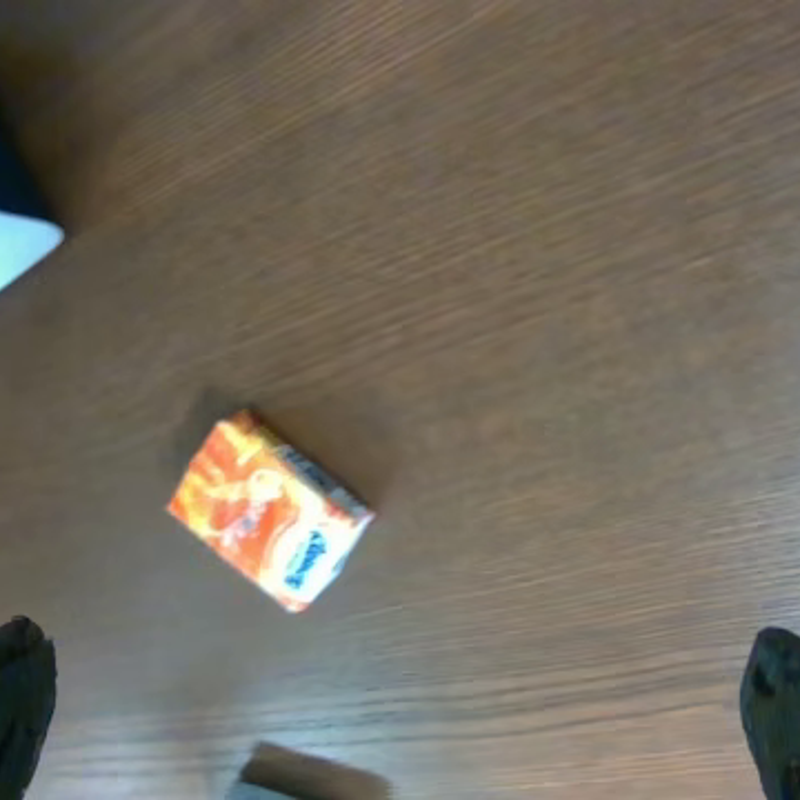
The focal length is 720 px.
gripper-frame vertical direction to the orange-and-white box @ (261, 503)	down
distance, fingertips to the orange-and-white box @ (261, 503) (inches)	8.4
